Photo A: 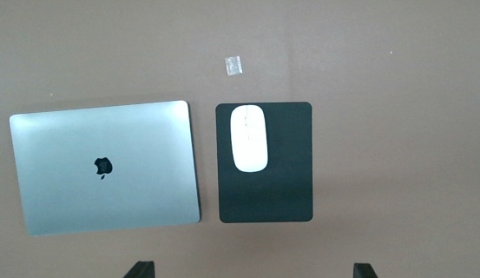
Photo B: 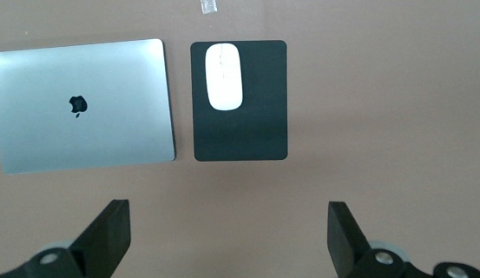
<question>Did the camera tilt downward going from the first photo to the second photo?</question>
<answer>yes</answer>
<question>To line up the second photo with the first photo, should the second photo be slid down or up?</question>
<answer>down</answer>
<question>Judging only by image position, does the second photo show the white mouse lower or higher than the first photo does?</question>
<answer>higher</answer>
